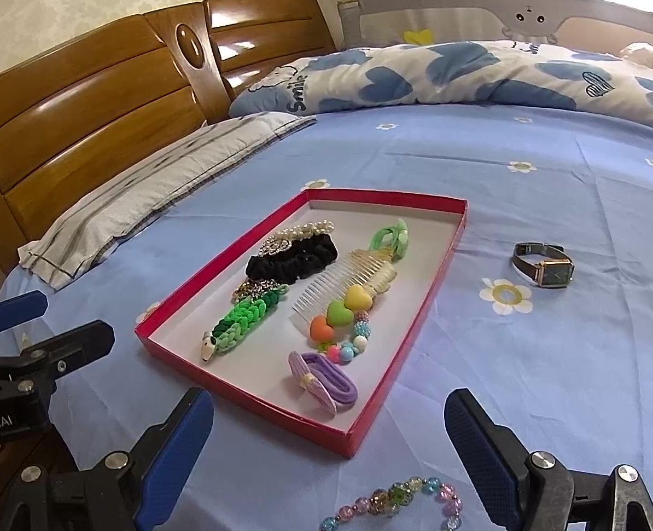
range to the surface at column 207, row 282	319 millimeters
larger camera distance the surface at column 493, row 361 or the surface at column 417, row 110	The surface at column 417, row 110
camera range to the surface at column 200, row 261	389 millimeters
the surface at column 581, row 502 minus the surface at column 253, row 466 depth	-118 millimeters
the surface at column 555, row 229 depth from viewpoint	301 millimeters
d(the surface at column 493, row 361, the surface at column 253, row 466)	165 millimeters
